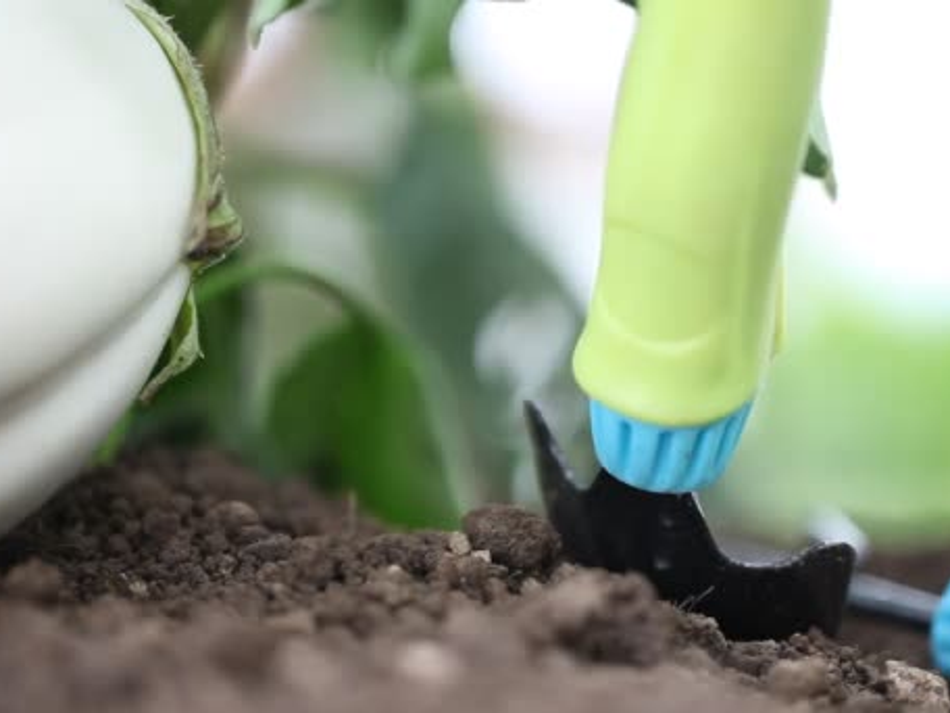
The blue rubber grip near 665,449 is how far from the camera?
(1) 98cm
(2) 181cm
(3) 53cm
(3)
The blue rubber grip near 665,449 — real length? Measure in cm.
3cm
